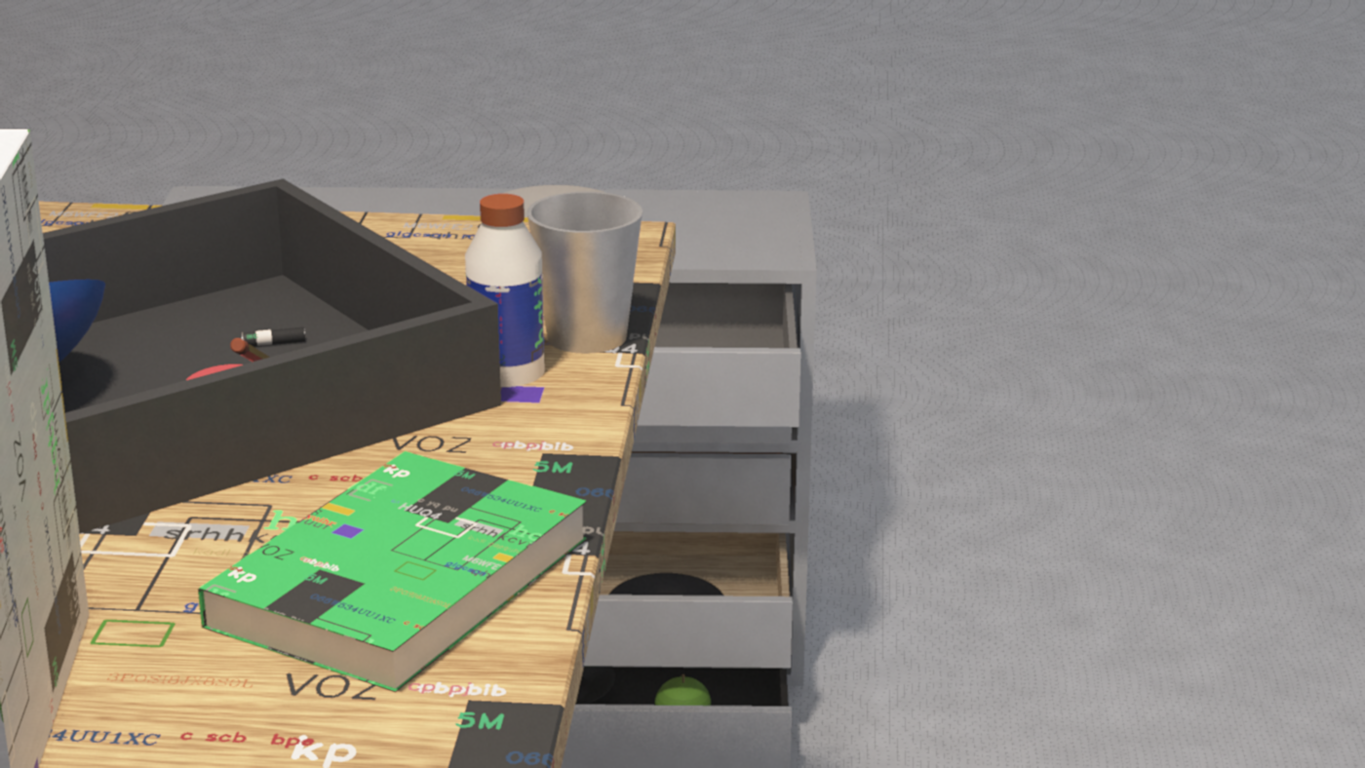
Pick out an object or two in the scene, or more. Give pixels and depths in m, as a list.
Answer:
- bottle [510, 285]: 1.543 m
- pencil [247, 350]: 1.465 m

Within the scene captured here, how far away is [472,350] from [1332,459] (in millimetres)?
2148

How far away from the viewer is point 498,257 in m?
1.537

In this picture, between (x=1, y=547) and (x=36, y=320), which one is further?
(x=36, y=320)

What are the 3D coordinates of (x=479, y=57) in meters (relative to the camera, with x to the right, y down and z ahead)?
(-0.458, -0.737, 5.158)

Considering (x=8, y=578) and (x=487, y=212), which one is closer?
(x=8, y=578)

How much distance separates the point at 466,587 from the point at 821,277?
2.754m

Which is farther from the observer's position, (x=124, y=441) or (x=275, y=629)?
(x=124, y=441)

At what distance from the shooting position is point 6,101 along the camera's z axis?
15.916ft

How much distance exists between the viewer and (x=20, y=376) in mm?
1140

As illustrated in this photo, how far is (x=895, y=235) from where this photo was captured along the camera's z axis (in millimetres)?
4171

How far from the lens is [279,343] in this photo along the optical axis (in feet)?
5.341

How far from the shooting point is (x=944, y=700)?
9.095ft

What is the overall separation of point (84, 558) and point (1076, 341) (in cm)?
259.4

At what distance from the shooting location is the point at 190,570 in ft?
4.405

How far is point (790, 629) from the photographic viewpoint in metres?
2.584

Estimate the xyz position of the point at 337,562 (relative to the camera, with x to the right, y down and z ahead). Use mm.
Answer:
(-195, 101, 1299)

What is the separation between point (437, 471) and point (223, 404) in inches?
5.49
